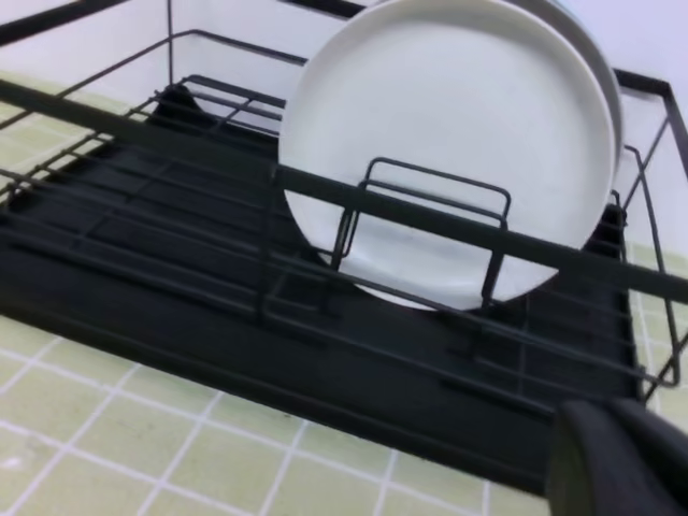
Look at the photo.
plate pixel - column 452, row 141
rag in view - no
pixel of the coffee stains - not visible
